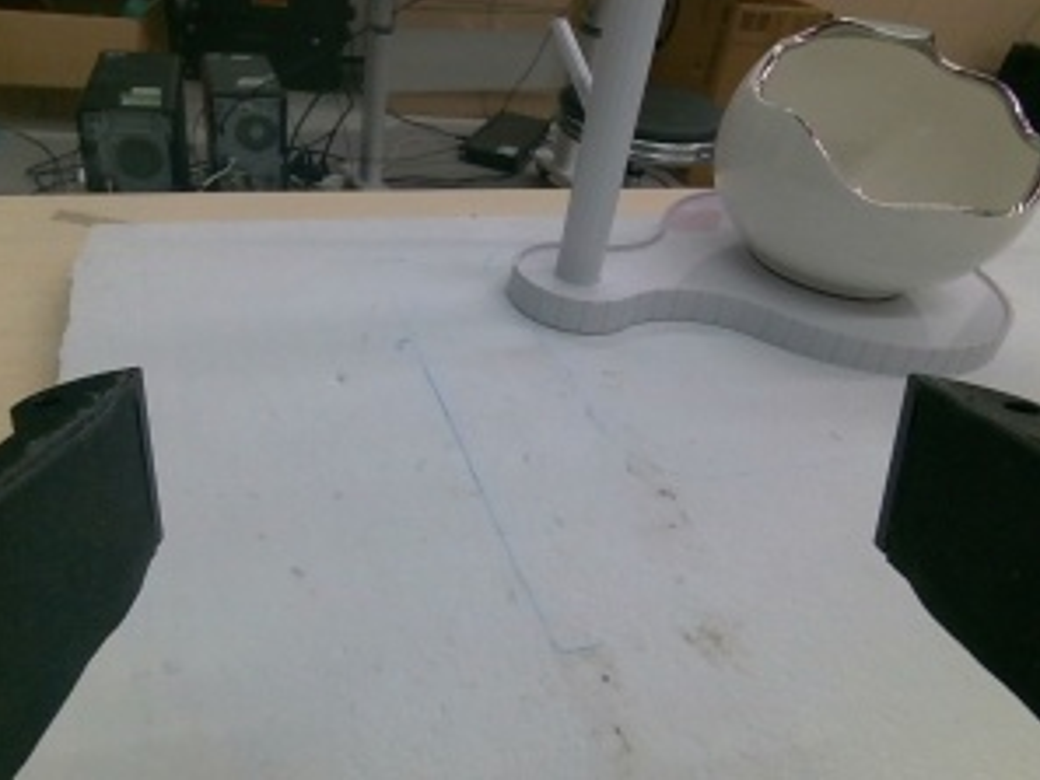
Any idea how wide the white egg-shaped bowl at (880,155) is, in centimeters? 12.6
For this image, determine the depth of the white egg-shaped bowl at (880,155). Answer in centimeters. 38.8
